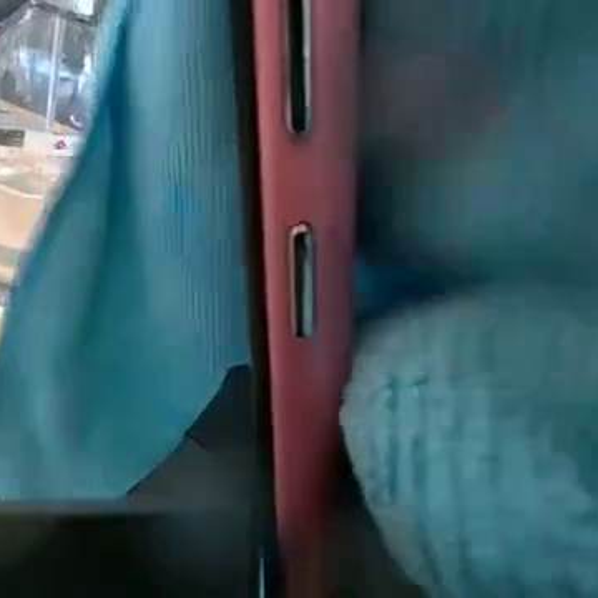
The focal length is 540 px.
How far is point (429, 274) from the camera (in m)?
0.072
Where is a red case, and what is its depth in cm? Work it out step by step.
Position in the image: (281, 249)
Opposite edges: (263, 299), (352, 299)
Span in pixels = 352 - 263 = 89 px
Actual span ≈ 1.1 cm
Distance from the camera = focal length * actual span / span in pixels = 540 * 1.1 / 89 = 6.7 cm
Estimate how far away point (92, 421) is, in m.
0.126
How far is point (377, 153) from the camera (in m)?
0.072
